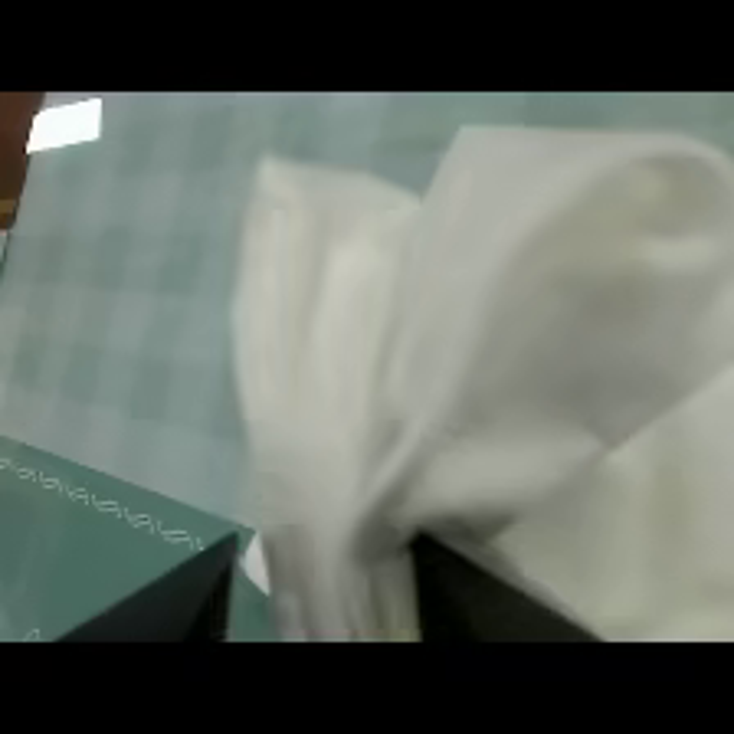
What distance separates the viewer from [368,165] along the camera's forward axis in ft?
1.20

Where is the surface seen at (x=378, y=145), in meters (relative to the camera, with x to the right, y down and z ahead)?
(0.029, -0.127, 0.363)

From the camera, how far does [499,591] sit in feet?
0.51

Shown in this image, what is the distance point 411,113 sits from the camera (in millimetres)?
354

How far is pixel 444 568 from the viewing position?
0.555ft

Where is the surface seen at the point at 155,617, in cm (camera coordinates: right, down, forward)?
(-3.0, 3.9, 14.0)

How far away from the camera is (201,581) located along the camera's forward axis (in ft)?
0.53

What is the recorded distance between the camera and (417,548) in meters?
0.19

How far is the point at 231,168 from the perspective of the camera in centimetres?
43.8

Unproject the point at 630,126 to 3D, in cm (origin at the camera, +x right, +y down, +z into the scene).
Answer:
(11.5, -10.4, 27.8)

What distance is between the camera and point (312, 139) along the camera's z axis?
39.5cm

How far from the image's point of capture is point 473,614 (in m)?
0.15
